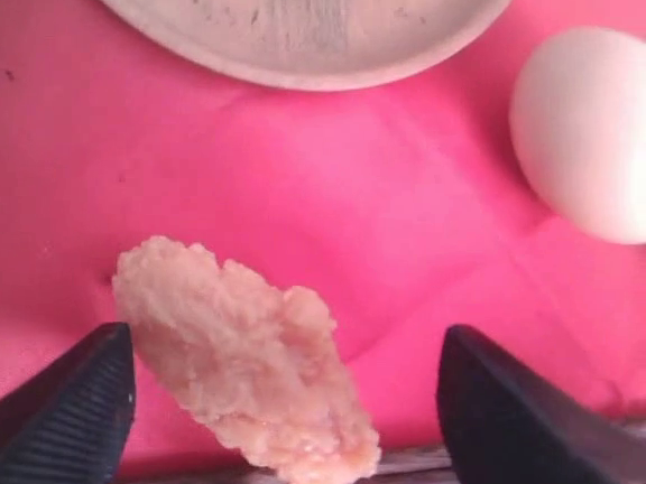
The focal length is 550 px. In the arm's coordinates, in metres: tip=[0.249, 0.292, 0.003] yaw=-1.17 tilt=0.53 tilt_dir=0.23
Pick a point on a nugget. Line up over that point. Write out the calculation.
Nugget: pixel (243, 368)
Spot straight below the gripper: (292, 364)
Gap right in the image ≈ -0.011 m
Gap up in the image ≈ 0.002 m
Image right, in the arm's axes = (cos(yaw), sin(yaw)) = (cos(-1.17), sin(-1.17)) = (0.390, -0.921)
Image up, in the arm's axes = (-sin(yaw), cos(yaw)) = (0.921, 0.390)
Move = gap right * image right + gap up * image up = -0.011 * (0.390, -0.921) + 0.002 * (0.921, 0.390) = (-0.002, 0.011) m
New position = tip + move = (0.249, 0.292) + (-0.002, 0.011) = (0.247, 0.303) m
Length of the move = sqrt((-0.002)^2 + 0.011^2) = 0.011 m
Lined up before moving (within 0.02 m)? 0.011 < 0.02, so yes
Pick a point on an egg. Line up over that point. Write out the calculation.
Egg: pixel (584, 131)
Spot straight below the gripper: (292, 364)
Gap right in the image ≈ 0.069 m
Gap up in the image ≈ 0.055 m
Image right, in the arm's axes = (cos(yaw), sin(yaw)) = (cos(-1.17), sin(-1.17)) = (0.390, -0.921)
Image up, in the arm's axes = (-sin(yaw), cos(yaw)) = (0.921, 0.390)
Move = gap right * image right + gap up * image up = 0.069 * (0.390, -0.921) + 0.055 * (0.921, 0.390) = (0.078, -0.042) m
New position = tip + move = (0.249, 0.292) + (0.078, -0.042) = (0.327, 0.250) m
Length of the move = sqrt(0.078^2 + (-0.042)^2) = 0.089 m
Lined up before moving (within 0.02 m)? 0.089 >= 0.02, so no
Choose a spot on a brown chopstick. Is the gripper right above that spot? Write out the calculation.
Brown chopstick: pixel (184, 482)
Spot straight below the gripper: (292, 364)
Gap right in the image ≈ -0.022 m
Gap up in the image ≈ -0.027 m
Image right, in the arm's axes = (cos(yaw), sin(yaw)) = (cos(-1.17), sin(-1.17)) = (0.390, -0.921)
Image up, in the arm's axes = (-sin(yaw), cos(yaw)) = (0.921, 0.390)
Move = gap right * image right + gap up * image up = -0.022 * (0.390, -0.921) + (-0.027) * (0.921, 0.390) = (-0.033, 0.010) m
New position = tip + move = (0.249, 0.292) + (-0.033, 0.010) = (0.216, 0.302) m
Length of the move = sqrt((-0.033)^2 + 0.010^2) = 0.034 m
Lined up (within 0.02 m)? 0.034 >= 0.02, so no
